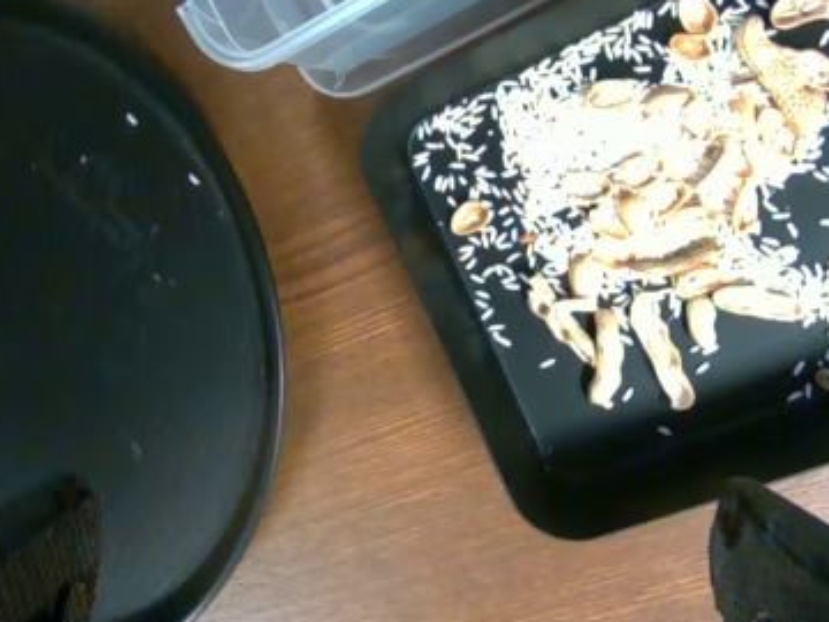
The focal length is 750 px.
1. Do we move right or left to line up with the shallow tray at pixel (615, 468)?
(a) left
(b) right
b
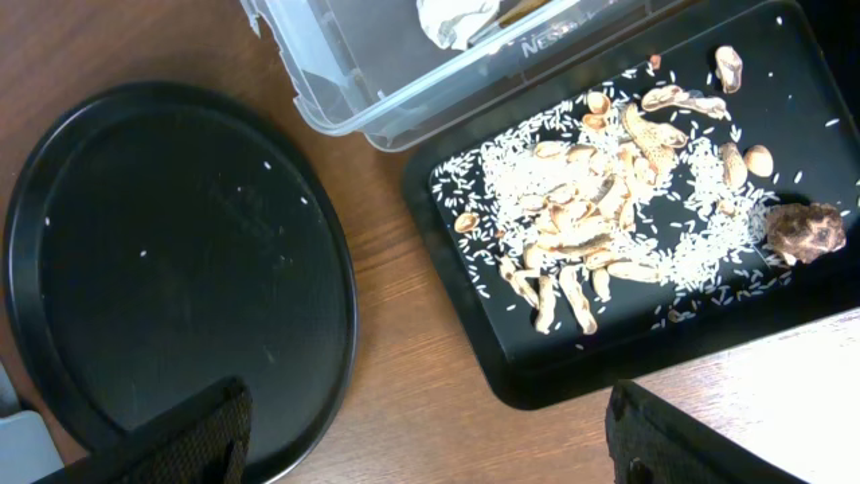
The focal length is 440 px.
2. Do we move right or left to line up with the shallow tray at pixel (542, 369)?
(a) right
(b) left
a
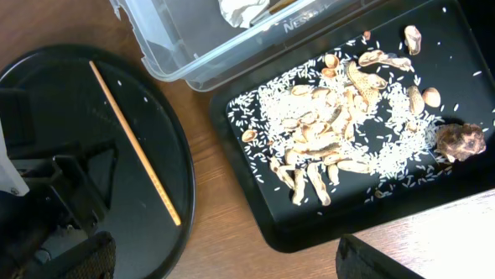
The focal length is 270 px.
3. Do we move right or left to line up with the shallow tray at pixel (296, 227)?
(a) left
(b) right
b
